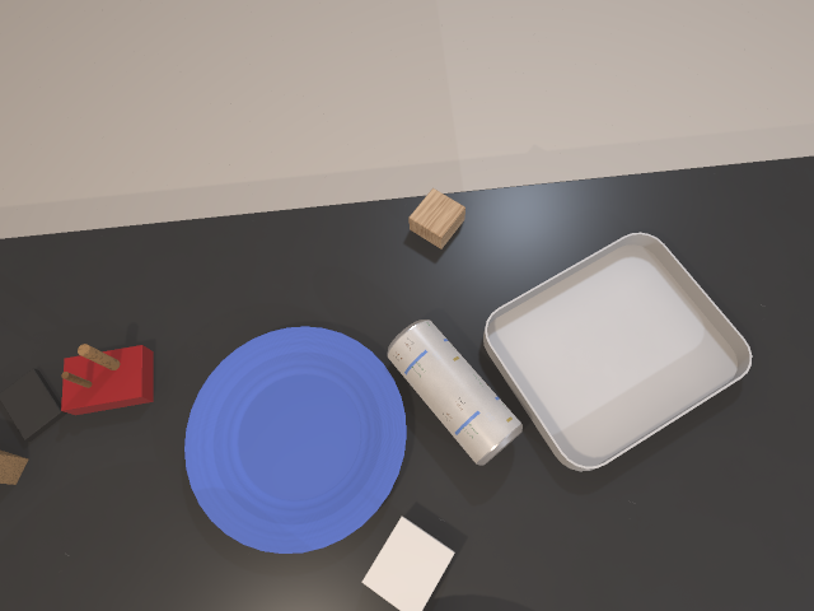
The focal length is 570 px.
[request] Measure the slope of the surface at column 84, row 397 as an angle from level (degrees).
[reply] 0
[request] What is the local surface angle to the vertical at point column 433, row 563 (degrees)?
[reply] 90
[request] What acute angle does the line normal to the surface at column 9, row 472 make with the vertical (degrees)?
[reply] 90
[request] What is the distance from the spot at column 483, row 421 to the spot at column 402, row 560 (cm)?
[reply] 13.0
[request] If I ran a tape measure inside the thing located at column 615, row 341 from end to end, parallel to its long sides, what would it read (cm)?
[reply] 20.0
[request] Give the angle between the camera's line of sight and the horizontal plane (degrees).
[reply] 69
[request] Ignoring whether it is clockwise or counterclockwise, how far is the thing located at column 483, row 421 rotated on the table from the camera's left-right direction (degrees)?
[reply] 51
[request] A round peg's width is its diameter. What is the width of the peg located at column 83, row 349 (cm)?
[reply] 1.1
